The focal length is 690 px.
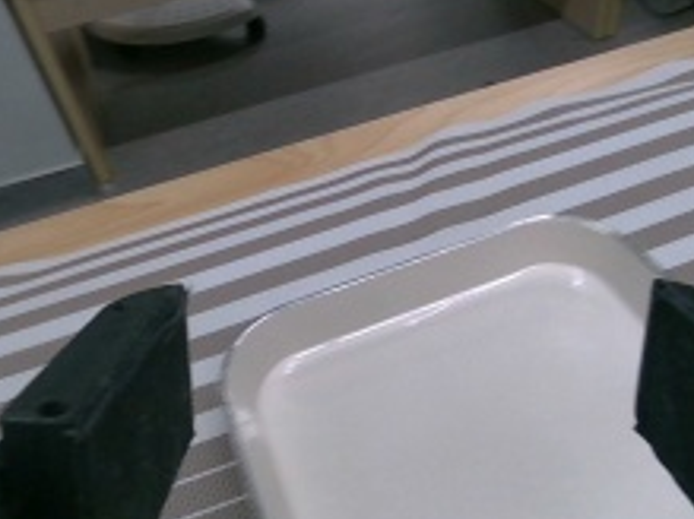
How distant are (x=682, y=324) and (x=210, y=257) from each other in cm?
22.9

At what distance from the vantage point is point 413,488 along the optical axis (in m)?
0.20

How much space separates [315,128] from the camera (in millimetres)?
1417

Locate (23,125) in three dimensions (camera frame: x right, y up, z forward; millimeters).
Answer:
(-586, 243, 1250)

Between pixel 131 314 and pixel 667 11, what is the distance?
5.826 ft

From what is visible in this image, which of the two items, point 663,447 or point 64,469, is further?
point 663,447

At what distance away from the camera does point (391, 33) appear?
1670 mm

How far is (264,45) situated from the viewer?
5.580ft

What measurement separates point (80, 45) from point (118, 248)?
4.768ft

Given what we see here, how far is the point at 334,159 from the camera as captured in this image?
1.206 feet

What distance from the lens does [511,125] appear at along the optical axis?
0.36 metres

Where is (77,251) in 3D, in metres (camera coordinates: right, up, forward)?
(-0.131, 0.004, 0.334)

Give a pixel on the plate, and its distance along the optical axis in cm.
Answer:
(483, 431), 21.6 cm

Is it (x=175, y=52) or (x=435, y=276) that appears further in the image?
(x=175, y=52)

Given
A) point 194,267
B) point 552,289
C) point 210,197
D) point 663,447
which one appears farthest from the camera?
point 210,197

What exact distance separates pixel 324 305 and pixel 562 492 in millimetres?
100

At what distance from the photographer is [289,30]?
1.75 meters

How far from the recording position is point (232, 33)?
176.5 cm
